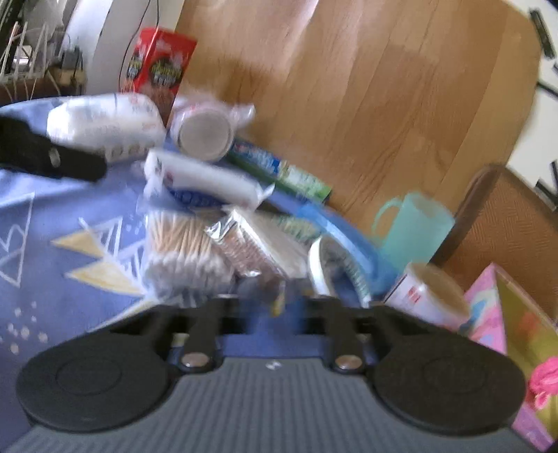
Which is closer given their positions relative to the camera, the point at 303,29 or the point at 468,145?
the point at 468,145

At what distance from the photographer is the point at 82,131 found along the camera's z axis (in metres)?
0.21

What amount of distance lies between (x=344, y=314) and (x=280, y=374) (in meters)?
0.04

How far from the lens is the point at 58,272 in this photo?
125mm

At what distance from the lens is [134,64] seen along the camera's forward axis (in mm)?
322

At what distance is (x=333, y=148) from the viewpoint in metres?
0.40

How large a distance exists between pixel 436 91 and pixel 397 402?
403 mm

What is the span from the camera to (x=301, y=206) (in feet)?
1.19

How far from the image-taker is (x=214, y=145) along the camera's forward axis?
0.37 metres

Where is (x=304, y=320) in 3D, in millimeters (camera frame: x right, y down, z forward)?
(10, 36, 83)

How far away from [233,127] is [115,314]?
33.9 cm

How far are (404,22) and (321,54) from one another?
6.17 inches

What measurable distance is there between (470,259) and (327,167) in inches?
11.07

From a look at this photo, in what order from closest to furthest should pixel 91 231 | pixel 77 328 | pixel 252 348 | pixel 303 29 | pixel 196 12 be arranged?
1. pixel 77 328
2. pixel 252 348
3. pixel 91 231
4. pixel 303 29
5. pixel 196 12

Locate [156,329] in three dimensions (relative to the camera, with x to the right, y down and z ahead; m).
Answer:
(-0.036, 0.033, 0.065)

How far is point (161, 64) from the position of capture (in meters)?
0.34

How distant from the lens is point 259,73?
0.42m

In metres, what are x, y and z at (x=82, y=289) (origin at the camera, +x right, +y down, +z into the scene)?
(-0.125, 0.046, 0.126)

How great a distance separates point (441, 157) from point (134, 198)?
1.347 feet

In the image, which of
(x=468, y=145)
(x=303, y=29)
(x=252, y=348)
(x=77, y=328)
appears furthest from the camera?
(x=303, y=29)

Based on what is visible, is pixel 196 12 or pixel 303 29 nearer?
pixel 303 29

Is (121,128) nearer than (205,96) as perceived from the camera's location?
Yes

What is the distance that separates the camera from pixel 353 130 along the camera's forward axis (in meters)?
0.38
